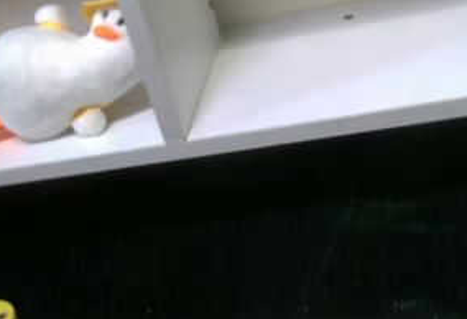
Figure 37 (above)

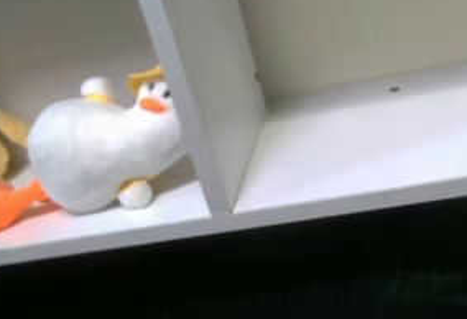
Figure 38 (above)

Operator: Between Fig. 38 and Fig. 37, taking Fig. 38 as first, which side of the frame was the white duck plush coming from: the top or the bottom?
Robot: The bottom
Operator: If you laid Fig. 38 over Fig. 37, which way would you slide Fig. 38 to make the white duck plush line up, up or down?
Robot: Up
